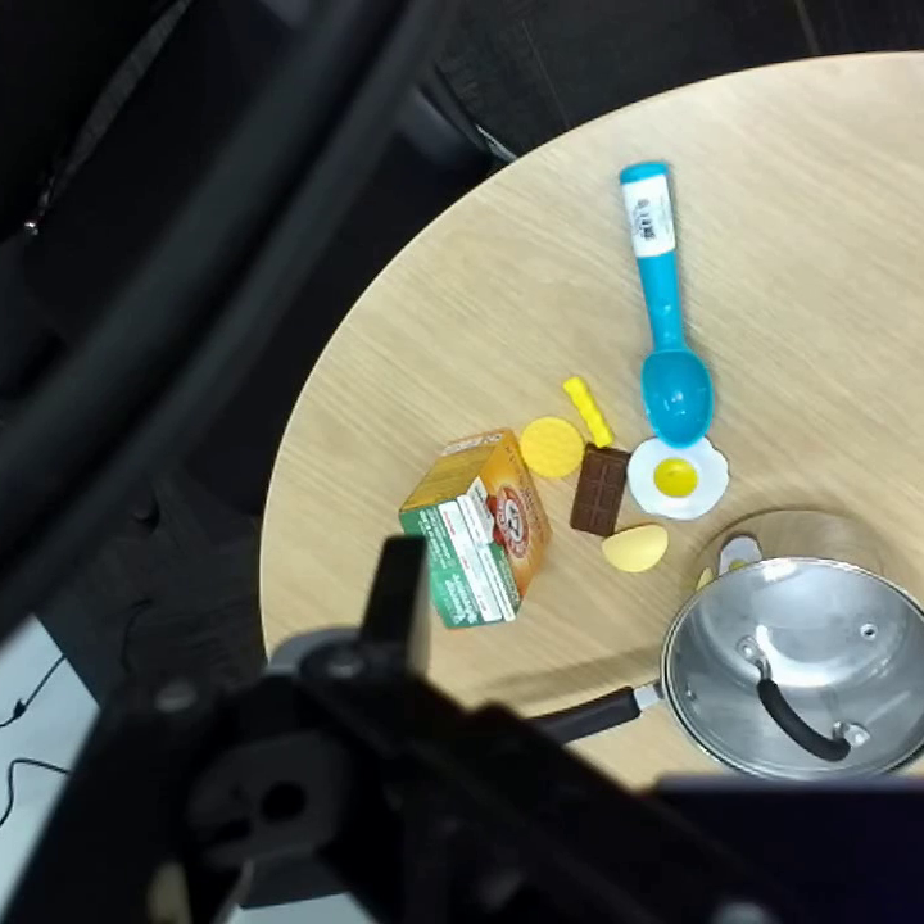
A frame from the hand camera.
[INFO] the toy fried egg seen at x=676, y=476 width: 3 inches
